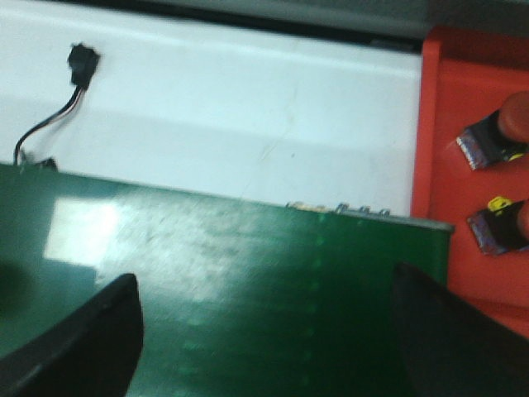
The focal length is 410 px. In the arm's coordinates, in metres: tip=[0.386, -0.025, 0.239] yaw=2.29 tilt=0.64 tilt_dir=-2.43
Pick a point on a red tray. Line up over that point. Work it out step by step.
Red tray: pixel (473, 69)
Going straight down, the gripper lands at: (270, 304)
Gap right in the image ~ 0.187 m
Gap up in the image ~ 0.199 m
Image right, in the arm's axes = (cos(yaw), sin(yaw)) = (cos(2.29), sin(2.29)) = (-0.659, 0.752)
Image up, in the arm's axes = (-sin(yaw), cos(yaw)) = (-0.752, -0.659)
Move = gap right * image right + gap up * image up = 0.187 * (-0.659, 0.752) + 0.199 * (-0.752, -0.659) = (-0.273, 0.009) m
Target = tip + move = (0.386, -0.025) + (-0.273, 0.009) = (0.113, -0.016) m
Length of the move = sqrt((-0.273)**2 + 0.009**2) = 0.273 m
Lined up before the move (within 0.02 m)? 0.273 >= 0.02, so no
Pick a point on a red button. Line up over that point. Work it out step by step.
Red button: pixel (513, 120)
Going straight down, the gripper lands at: (270, 304)
Gap right in the image ~ 0.171 m
Gap up in the image ~ 0.119 m
Image right, in the arm's axes = (cos(yaw), sin(yaw)) = (cos(2.29), sin(2.29)) = (-0.659, 0.752)
Image up, in the arm's axes = (-sin(yaw), cos(yaw)) = (-0.752, -0.659)
Move = gap right * image right + gap up * image up = 0.171 * (-0.659, 0.752) + 0.119 * (-0.752, -0.659) = (-0.202, 0.050) m
Target = tip + move = (0.386, -0.025) + (-0.202, 0.050) = (0.184, 0.025) m
Length of the move = sqrt((-0.202)**2 + 0.050**2) = 0.208 m
Lined up before the move (within 0.02 m)? 0.208 >= 0.02, so no
